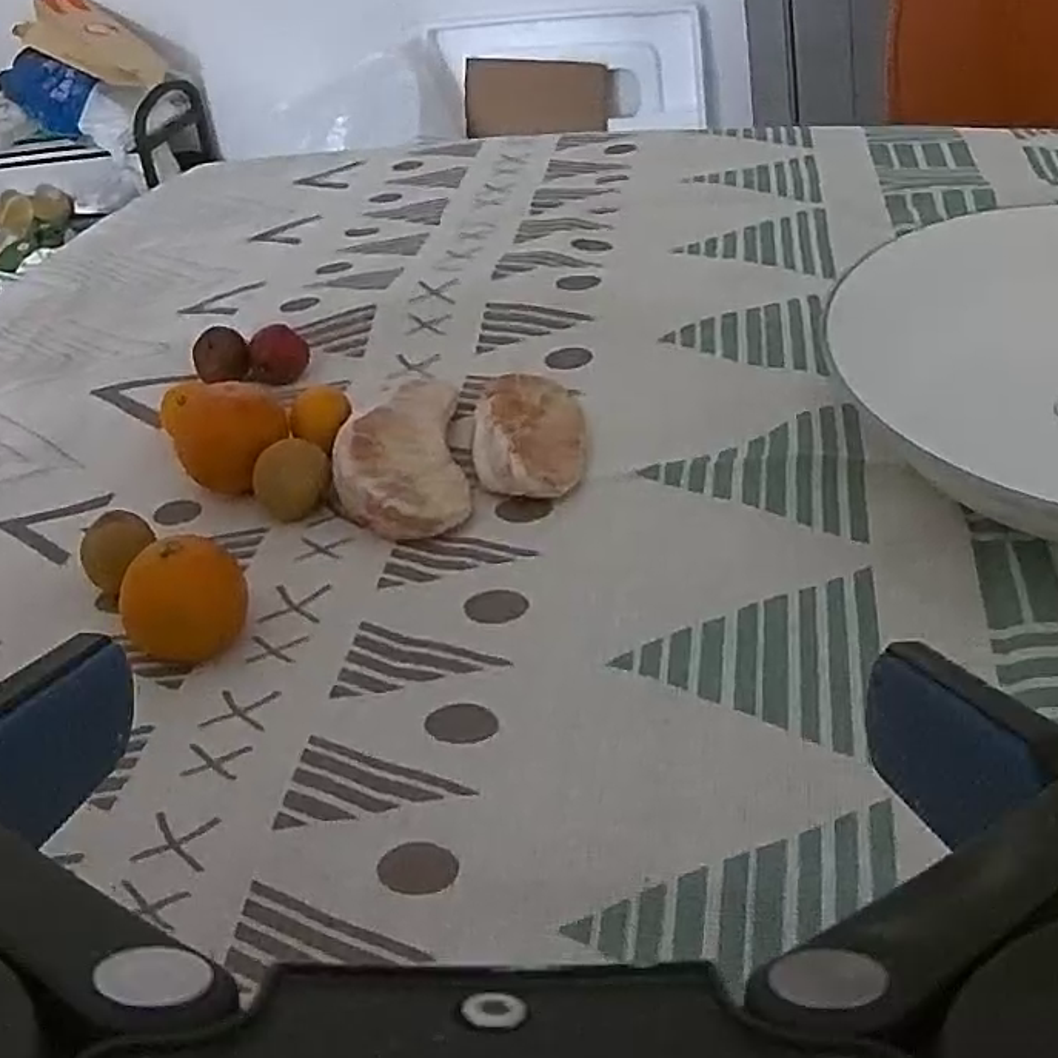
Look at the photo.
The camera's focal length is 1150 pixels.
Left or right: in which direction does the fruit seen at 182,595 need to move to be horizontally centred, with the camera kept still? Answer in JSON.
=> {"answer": "right"}
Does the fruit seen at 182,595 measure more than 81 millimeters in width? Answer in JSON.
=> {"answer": false}
